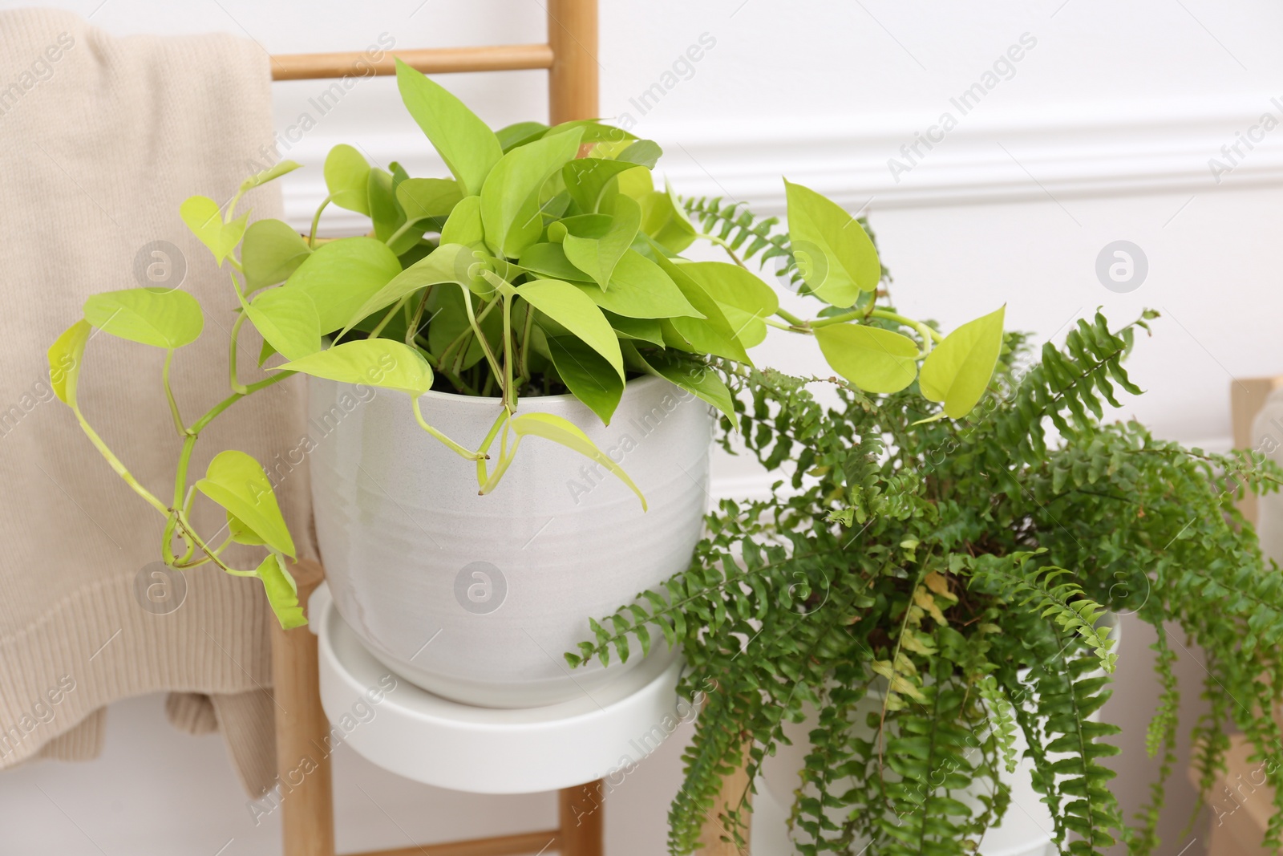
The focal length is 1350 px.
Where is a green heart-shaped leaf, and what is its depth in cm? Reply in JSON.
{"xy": [369, 365], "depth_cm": 53.8}
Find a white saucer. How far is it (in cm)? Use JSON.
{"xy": [485, 731], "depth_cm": 63.7}
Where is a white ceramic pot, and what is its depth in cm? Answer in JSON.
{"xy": [502, 543], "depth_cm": 59.5}
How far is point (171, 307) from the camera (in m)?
0.589
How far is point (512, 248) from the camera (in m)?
0.602
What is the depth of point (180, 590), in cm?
83.6
